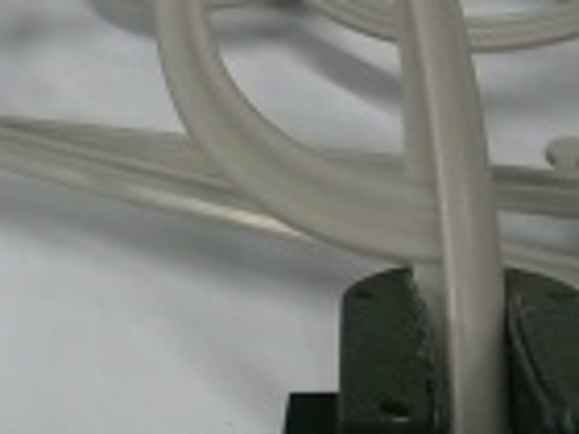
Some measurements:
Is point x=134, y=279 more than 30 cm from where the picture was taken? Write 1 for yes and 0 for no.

0

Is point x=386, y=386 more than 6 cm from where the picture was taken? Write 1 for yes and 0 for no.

1

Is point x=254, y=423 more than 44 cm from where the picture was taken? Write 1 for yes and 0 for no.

0

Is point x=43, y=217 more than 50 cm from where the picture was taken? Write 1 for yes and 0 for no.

0

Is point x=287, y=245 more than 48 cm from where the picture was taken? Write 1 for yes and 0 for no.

0

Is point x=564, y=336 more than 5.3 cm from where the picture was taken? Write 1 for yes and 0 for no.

1

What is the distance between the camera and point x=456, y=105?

Roughly 12.5 cm.

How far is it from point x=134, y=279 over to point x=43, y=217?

approx 3.6 cm

